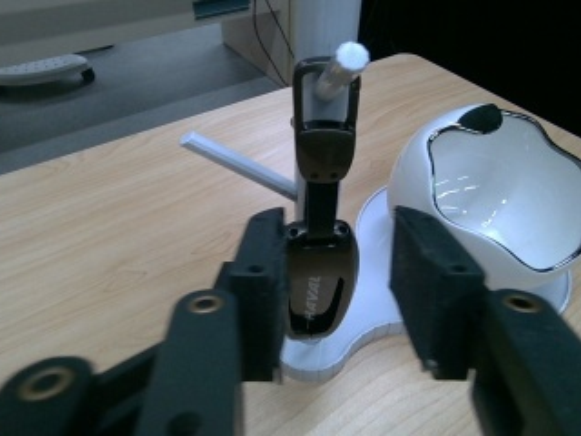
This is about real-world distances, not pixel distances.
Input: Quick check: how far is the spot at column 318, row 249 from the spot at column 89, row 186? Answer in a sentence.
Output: The vector from the spot at column 318, row 249 to the spot at column 89, row 186 has a length of 29.6cm.
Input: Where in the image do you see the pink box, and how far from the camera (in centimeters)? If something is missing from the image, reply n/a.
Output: n/a
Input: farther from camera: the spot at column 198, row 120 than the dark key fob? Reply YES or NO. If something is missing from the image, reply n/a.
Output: YES.
